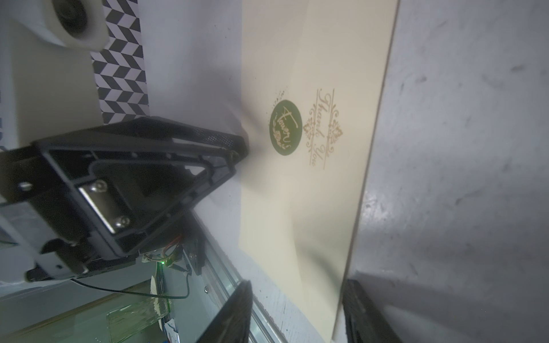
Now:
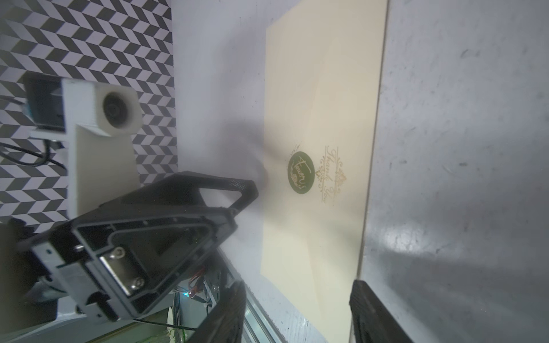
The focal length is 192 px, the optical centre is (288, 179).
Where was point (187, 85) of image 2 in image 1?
[153, 25]
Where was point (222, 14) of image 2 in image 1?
out of view
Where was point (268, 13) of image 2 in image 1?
out of view
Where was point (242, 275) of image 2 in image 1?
[219, 243]
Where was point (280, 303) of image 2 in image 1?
[259, 276]
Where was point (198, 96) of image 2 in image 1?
[166, 39]
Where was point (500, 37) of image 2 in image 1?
out of view
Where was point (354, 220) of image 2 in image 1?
[349, 187]
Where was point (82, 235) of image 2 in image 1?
moved
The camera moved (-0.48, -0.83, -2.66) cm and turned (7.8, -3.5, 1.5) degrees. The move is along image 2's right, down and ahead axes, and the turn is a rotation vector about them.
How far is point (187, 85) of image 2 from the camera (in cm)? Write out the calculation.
Match in image 1: (153, 25)
Lens distortion: small, but non-square pixels can throw off triangulation
Depth: about 38.0 cm
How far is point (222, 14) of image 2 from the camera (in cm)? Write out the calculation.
Match in image 1: out of view, so can't triangulate
Depth: about 22.7 cm
